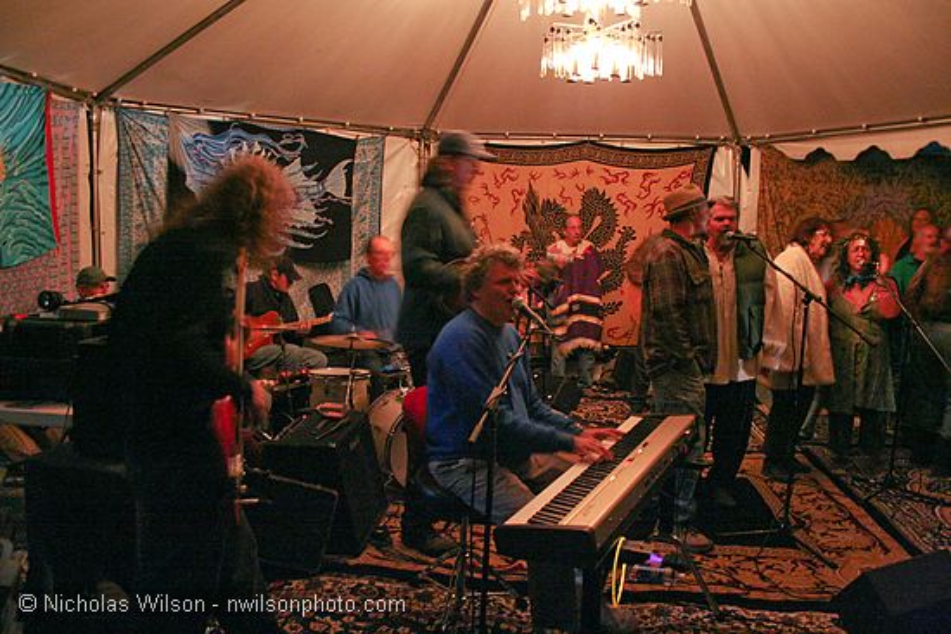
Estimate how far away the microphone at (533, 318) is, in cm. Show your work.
Edges: (513, 299), (554, 335)
True span parallel to the image plane: about 16.8 cm
Span in the image = sqrt((554 - 513)^2 + (335 - 299)^2) = 55 px
Focal length: about 940 px
Distance from the camera = focal length * true span / span in the image = 940 * 16.8 / 55 = 287.1 cm
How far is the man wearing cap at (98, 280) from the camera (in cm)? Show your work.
Edges: (75, 282), (116, 282)
True span parallel to the image plane: about 23.6 cm
Span in the image = 116 - 75 = 41 px
Distance from the camera = focal length * true span / span in the image = 940 * 23.6 / 41 = 541.1 cm
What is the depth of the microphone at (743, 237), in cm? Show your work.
Edges: (725, 235), (757, 237)
True span parallel to the image plane: about 14.8 cm
Span in the image = sqrt((757 - 725)^2 + (237 - 235)^2) = 32 px
Distance from the camera = focal length * true span / span in the image = 940 * 14.8 / 32 = 434.8 cm
